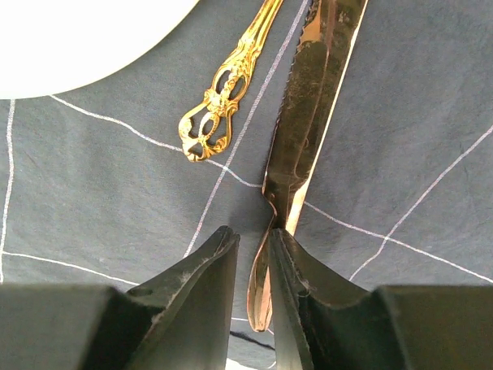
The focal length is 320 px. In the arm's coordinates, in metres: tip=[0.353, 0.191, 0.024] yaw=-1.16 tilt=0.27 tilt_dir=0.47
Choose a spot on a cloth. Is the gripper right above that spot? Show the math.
Cloth: pixel (414, 198)
Going straight down, the gripper lands at: (252, 224)
Offset right in the image ≈ 0.073 m
Offset up in the image ≈ 0.016 m
Image right, in the arm's axes = (cos(yaw), sin(yaw)) = (cos(-1.16), sin(-1.16)) = (0.399, -0.917)
Image up, in the arm's axes = (-sin(yaw), cos(yaw)) = (0.917, 0.399)
Move = offset right * image right + offset up * image up = 0.073 * (0.399, -0.917) + 0.016 * (0.917, 0.399) = (0.044, -0.061) m
New position = tip + move = (0.353, 0.191) + (0.044, -0.061) = (0.397, 0.130) m
Length of the move = sqrt(0.044^2 + (-0.061)^2) = 0.075 m
Lined up (within 0.02 m)? 0.075 >= 0.02, so no
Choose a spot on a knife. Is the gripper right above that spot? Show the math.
Knife: pixel (330, 28)
Going straight down, the gripper lands at: (252, 224)
Offset right in the image ≈ 0.025 m
Offset up in the image ≈ 0.086 m
Image right, in the arm's axes = (cos(yaw), sin(yaw)) = (cos(-1.16), sin(-1.16)) = (0.399, -0.917)
Image up, in the arm's axes = (-sin(yaw), cos(yaw)) = (0.917, 0.399)
Move = offset right * image right + offset up * image up = 0.025 * (0.399, -0.917) + 0.086 * (0.917, 0.399) = (0.089, 0.011) m
New position = tip + move = (0.353, 0.191) + (0.089, 0.011) = (0.442, 0.202) m
Length of the move = sqrt(0.089^2 + 0.011^2) = 0.090 m
Lined up (within 0.02 m)? 0.090 >= 0.02, so no
